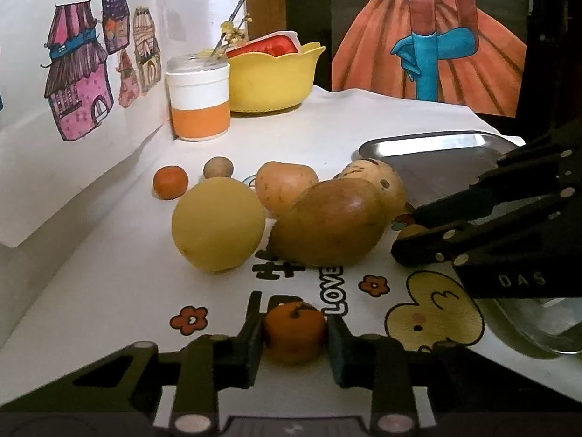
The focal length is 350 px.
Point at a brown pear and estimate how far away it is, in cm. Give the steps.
Position in the image: (336, 222)
Endpoints: (275, 222), (387, 222)
Apparent size = 387 - 275 = 112 px
True size ~ 6.6 cm
Distance from the camera = focal length * true size / apparent size = 350 * 6.6 / 112 = 20.6 cm
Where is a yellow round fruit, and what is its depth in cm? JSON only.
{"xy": [219, 217], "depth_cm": 19.1}
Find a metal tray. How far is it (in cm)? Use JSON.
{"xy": [437, 165], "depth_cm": 34.1}
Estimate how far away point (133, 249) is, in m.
0.233
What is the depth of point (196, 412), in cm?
6.3
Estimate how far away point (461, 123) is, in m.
0.496
